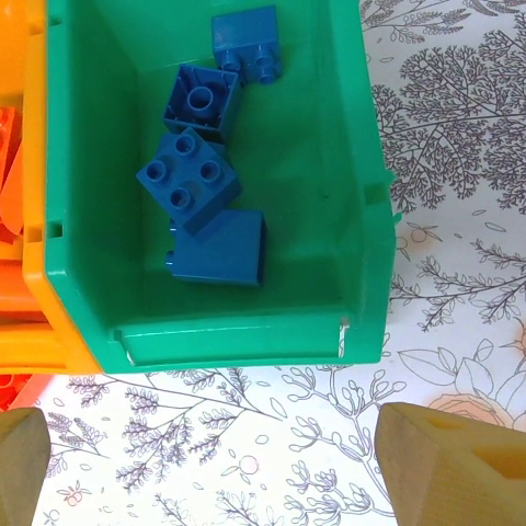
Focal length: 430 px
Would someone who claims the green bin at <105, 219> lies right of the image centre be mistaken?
yes
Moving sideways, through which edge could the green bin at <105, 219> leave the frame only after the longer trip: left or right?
right
